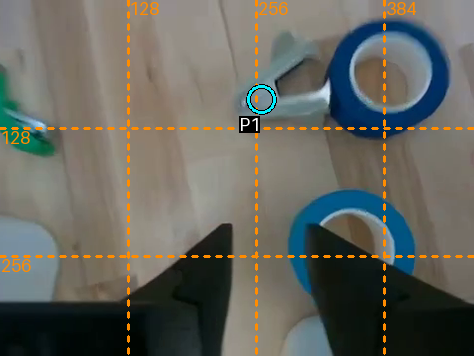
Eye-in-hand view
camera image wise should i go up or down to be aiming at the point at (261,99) I'd say up.
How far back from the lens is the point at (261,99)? Close to 18.7 centimetres.
